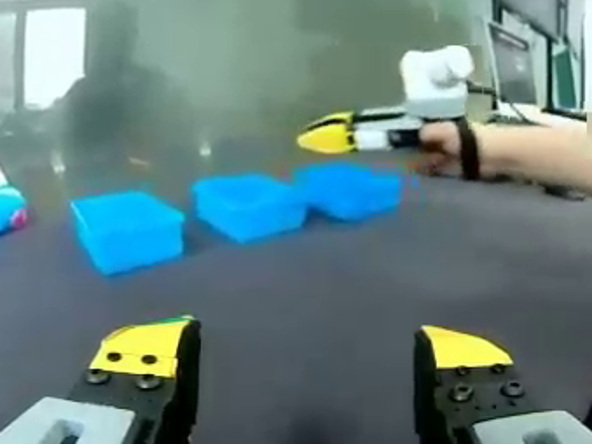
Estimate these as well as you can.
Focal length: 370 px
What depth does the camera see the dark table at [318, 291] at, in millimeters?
367 mm
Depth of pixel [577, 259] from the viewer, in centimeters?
37.9 cm
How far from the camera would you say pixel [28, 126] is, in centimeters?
50.3 cm
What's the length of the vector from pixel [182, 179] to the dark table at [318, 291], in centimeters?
44.6 cm
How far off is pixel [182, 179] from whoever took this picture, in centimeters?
70.7 cm
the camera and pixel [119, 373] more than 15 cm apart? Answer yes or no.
No
